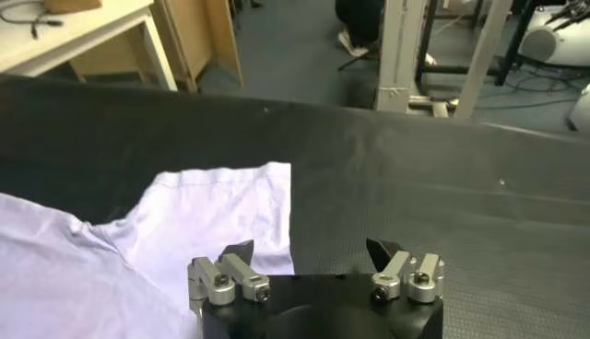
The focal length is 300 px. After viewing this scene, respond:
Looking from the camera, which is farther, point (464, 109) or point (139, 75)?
point (139, 75)

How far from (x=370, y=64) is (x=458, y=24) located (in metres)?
1.05

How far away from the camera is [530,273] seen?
0.23m

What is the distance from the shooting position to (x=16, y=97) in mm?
505

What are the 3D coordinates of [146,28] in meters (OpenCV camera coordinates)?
(-0.524, -0.510, 1.045)

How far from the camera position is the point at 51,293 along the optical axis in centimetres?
24.4

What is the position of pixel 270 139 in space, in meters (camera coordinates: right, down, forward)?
(-0.032, -0.043, 0.369)

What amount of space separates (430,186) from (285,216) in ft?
0.47

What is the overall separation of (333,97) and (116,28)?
136.7 cm

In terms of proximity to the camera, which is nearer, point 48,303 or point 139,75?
point 48,303

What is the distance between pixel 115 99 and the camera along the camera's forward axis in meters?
0.47

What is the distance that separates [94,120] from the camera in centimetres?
43.3

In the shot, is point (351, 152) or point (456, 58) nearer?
point (351, 152)

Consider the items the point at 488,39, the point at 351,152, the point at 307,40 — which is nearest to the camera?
the point at 351,152

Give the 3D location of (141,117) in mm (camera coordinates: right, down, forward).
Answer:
(-221, -82, 429)

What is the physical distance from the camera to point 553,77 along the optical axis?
198.9 cm

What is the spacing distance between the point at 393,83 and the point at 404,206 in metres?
0.92

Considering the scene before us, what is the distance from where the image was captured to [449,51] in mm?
2305

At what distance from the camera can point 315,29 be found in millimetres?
2948

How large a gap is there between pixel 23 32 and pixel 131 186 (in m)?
0.81

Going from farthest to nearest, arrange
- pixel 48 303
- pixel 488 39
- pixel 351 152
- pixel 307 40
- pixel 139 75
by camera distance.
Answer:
pixel 307 40
pixel 139 75
pixel 488 39
pixel 351 152
pixel 48 303

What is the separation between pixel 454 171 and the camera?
30.9 cm

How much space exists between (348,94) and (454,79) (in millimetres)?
705
